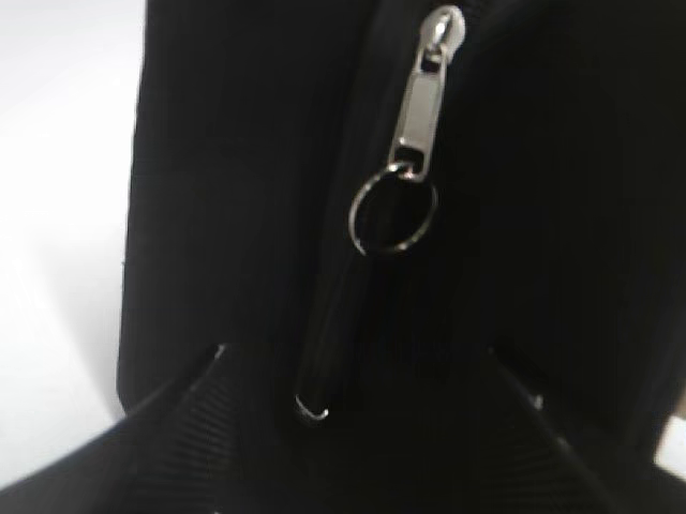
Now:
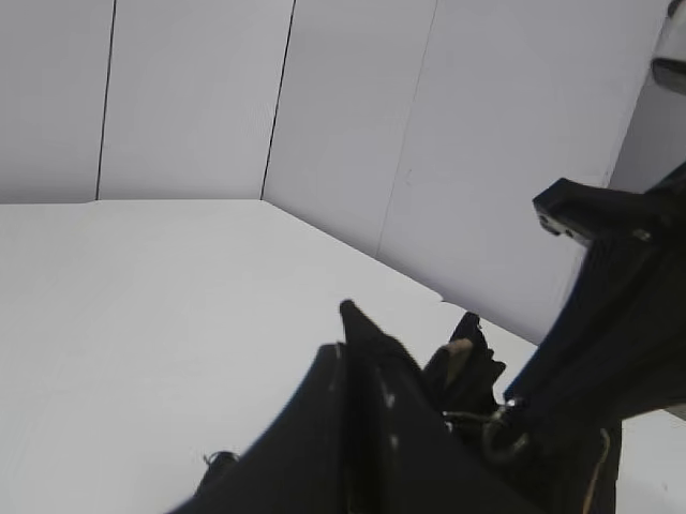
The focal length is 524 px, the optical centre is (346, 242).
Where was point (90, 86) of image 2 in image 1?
out of view
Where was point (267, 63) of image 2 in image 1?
out of view
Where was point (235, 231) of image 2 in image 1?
out of view
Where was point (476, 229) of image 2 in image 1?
out of view
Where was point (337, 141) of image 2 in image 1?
out of view
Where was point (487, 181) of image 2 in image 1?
out of view
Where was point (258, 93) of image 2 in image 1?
out of view
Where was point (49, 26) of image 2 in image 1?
out of view
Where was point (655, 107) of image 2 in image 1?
out of view
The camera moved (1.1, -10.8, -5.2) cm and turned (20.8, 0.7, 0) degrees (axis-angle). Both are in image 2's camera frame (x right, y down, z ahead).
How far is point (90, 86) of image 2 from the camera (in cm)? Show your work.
Match in image 1: out of view, so can't triangulate
Depth by eye ≈ 74.4 cm
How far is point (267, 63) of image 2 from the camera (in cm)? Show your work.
Match in image 1: out of view, so can't triangulate
Depth by eye ≈ 92.3 cm
